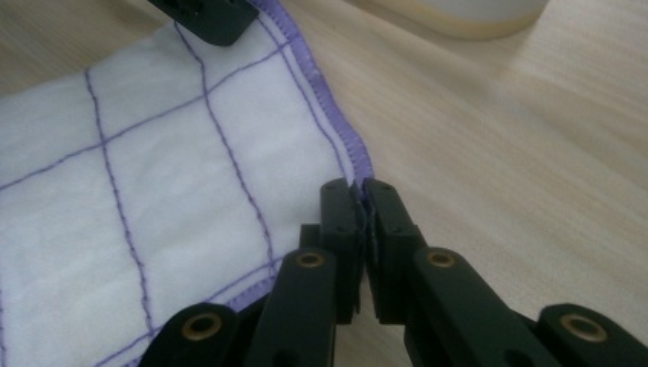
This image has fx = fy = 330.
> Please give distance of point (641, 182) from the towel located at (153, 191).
17.7cm.
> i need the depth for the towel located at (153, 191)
13.0cm.
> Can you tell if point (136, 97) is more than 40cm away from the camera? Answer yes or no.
No.
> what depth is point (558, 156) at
12.1cm.
